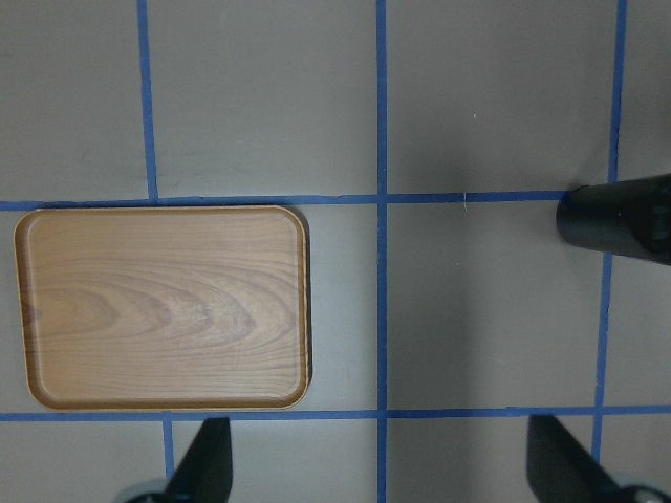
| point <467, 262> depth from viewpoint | 521 mm. |
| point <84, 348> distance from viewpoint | 534 mm. |
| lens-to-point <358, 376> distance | 538 mm. |
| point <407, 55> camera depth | 494 mm. |
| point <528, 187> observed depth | 511 mm. |
